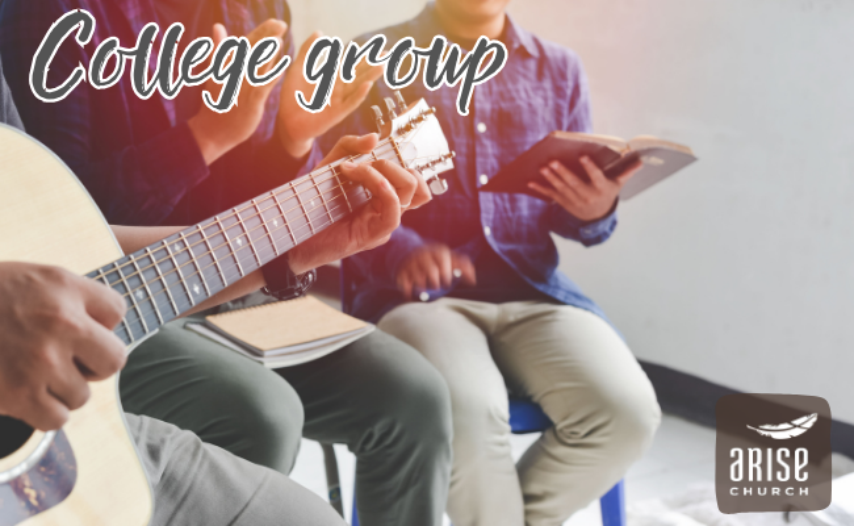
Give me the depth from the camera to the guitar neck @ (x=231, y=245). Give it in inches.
about 33.9in
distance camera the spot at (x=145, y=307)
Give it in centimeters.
about 78.8cm
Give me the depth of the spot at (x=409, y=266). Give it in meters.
about 1.275m
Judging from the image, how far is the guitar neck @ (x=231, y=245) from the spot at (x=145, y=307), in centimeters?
about 11.1cm
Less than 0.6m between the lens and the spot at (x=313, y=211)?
no
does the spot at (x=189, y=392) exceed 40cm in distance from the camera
yes
